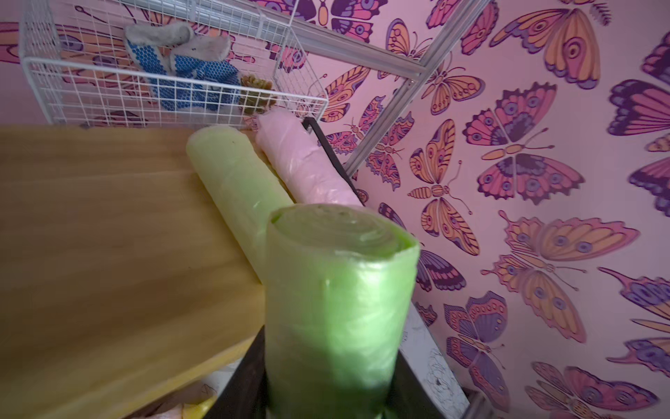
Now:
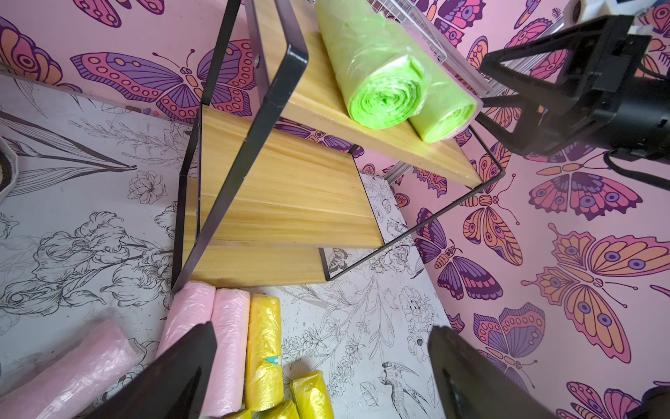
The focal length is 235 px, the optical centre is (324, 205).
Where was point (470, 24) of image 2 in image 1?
[376, 12]
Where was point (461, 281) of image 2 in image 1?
[428, 273]
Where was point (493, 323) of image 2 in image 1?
[461, 312]
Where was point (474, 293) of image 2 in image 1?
[441, 285]
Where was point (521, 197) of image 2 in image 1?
[470, 185]
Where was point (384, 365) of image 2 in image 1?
hidden
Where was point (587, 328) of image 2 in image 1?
[544, 312]
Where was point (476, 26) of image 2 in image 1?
[384, 12]
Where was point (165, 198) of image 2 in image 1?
hidden
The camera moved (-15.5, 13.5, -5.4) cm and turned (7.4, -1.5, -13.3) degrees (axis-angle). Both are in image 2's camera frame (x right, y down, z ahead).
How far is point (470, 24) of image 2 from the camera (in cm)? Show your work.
Same point in image 1: (376, 12)
Lens distortion: small, but non-square pixels can throw off triangulation
Estimated depth ≈ 54.0 cm
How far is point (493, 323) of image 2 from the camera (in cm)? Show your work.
Same point in image 1: (461, 312)
Lens distortion: small, but non-square pixels can throw off triangulation
Estimated depth ≈ 65.0 cm
